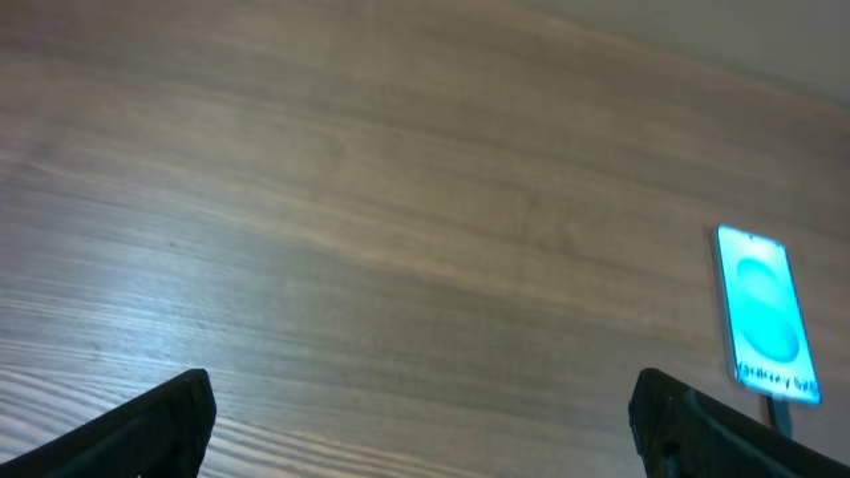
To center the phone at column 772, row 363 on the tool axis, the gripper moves 27 cm right and 16 cm down.
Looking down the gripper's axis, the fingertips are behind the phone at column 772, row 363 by 19 cm.
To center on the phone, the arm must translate right.
